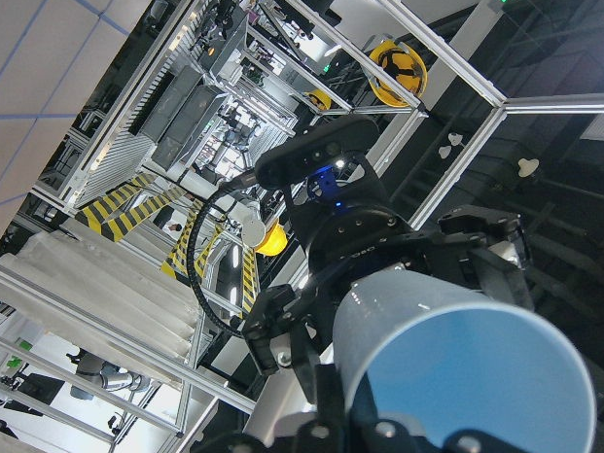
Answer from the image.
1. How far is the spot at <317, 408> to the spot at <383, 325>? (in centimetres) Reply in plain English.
Estimated: 3.1 cm.
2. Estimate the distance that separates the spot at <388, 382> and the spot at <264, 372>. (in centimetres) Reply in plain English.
I get 6.1 cm.
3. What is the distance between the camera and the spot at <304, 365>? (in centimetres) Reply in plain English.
That's 18.8 cm.
